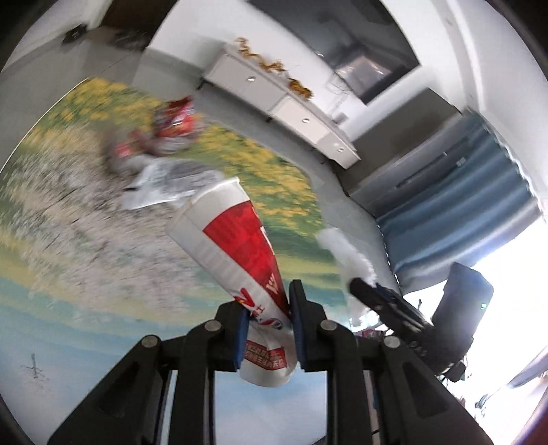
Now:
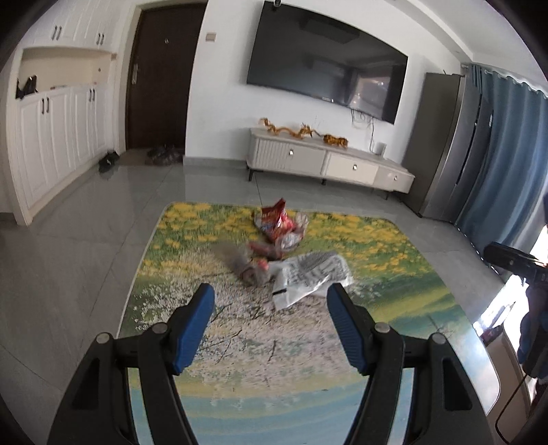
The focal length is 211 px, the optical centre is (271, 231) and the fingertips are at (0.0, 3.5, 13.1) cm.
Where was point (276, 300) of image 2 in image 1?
[125, 196]
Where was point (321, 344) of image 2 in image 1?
[153, 264]
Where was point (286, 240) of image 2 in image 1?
[174, 140]
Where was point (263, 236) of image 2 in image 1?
[155, 130]
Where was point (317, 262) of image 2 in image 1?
[191, 171]
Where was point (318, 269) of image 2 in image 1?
[188, 180]
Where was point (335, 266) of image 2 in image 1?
[206, 183]
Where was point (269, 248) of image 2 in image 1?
[152, 142]
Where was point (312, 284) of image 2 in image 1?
[171, 193]
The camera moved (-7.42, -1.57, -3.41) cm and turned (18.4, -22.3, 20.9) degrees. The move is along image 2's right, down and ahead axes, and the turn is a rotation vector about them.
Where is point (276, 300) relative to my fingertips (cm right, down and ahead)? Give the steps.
Match in image 1: (125, 196)
Lens distortion: too large to triangulate
Depth: about 25.9 cm
Right of the camera: about 0.7 cm
Down from the camera: about 8.8 cm
Offset = (right, down, depth) - fingertips = (0.7, 8.8, 25.9) - (0.0, 3.5, 13.1) = (0.7, 5.3, 12.8) cm
If I closed now, would that point be between the fingertips? no
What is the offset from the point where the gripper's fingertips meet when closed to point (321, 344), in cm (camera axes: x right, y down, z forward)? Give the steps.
Match in image 1: (153, 264)
Lens distortion: too large to triangulate
Depth: about 22.3 cm
Right of the camera: about 6.0 cm
Down from the camera: about 13.7 cm
Offset = (right, down, depth) - fingertips = (6.0, 13.7, 22.3) - (0.0, 3.5, 13.1) = (6.0, 10.2, 9.2) cm
If I closed now, would that point be between the fingertips? no
